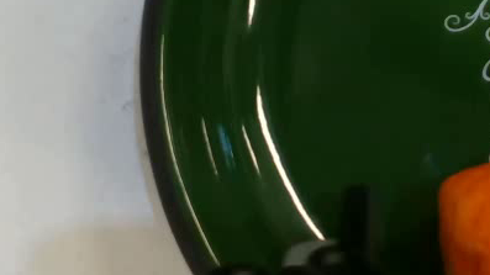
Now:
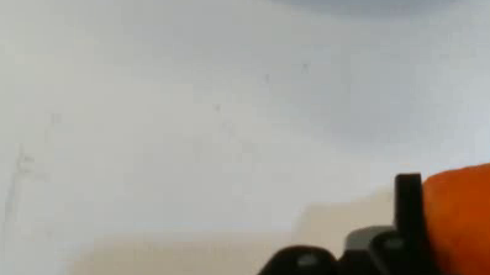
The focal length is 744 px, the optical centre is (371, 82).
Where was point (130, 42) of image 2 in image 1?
out of view
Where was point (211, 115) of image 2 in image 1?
out of view
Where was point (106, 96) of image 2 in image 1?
out of view
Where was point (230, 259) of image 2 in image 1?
out of view
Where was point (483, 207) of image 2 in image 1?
moved
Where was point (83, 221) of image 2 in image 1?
out of view
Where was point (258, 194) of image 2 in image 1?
out of view
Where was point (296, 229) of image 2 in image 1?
out of view
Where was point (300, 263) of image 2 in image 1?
on the gripper
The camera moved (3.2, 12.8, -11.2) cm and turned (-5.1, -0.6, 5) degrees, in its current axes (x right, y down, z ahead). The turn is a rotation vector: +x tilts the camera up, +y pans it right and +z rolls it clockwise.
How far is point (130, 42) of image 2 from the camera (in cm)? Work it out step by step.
In image 1: out of view, so can't triangulate
Estimated depth: about 31.5 cm
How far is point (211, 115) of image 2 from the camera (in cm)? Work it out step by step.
In image 1: out of view, so can't triangulate
Estimated depth: about 31.0 cm
